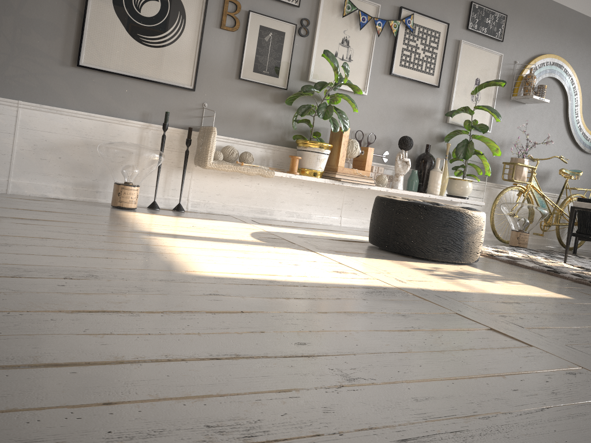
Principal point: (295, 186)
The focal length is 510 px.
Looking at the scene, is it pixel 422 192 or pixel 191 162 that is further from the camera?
pixel 422 192

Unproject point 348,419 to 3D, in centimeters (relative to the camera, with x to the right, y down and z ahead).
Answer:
(9, 41, 90)

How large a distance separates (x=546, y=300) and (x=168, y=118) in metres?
2.59

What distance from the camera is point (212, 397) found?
35.7 inches

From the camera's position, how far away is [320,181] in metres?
4.00

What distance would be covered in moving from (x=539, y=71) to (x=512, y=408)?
5.12 m

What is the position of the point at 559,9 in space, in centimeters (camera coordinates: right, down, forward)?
(284, -191, 550)

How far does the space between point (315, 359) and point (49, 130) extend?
2865mm

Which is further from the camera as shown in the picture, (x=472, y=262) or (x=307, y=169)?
(x=307, y=169)

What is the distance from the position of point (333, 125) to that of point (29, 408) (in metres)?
3.32

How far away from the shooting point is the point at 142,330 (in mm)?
1186

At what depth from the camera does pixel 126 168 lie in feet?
10.6

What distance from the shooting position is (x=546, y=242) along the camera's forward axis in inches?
227

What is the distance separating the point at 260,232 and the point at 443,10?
2.96 metres

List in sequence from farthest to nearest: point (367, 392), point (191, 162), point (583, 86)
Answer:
1. point (583, 86)
2. point (191, 162)
3. point (367, 392)

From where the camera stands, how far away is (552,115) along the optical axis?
5.61 meters

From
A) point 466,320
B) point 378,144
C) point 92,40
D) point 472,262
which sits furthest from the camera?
point 378,144

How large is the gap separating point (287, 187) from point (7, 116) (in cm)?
207

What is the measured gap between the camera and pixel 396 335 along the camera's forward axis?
145 centimetres

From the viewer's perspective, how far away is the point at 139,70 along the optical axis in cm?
357

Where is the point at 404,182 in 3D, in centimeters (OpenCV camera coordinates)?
(101, -4, 476)

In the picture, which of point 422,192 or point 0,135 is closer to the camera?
point 0,135

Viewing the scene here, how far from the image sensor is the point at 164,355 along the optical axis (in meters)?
1.06
